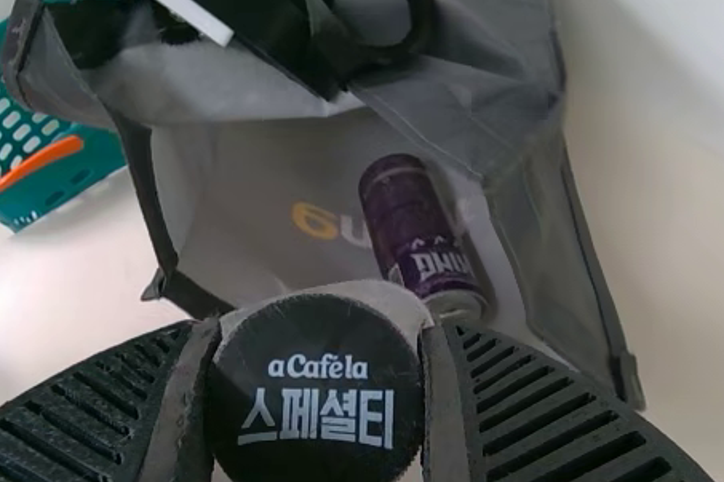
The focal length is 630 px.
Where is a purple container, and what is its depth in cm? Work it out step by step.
Position in the image: (419, 254)
Opposite edges: (378, 262), (451, 228)
Apparent size = √((451 − 378)² + (262 − 228)²) = 81 px
Actual size ≈ 5.2 cm
Distance = focal length × actual size ÷ apparent size = 630 × 5.2 ÷ 81 = 40.4 cm
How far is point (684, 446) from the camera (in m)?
0.372
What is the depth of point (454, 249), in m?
0.392
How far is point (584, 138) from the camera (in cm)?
51.8
